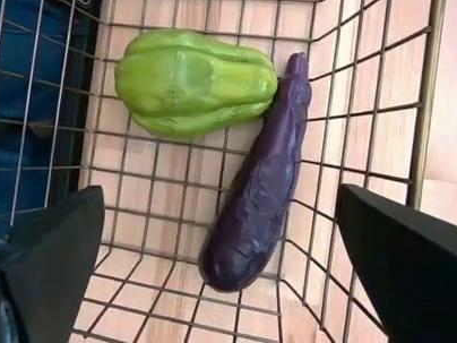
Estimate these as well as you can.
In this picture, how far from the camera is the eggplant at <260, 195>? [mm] 227 mm
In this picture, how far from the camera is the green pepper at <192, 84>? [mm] 220 mm
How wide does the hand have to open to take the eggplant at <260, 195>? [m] 0.036 m
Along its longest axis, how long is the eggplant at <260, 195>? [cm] 14.3 cm
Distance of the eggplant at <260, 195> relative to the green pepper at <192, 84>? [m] 0.080 m
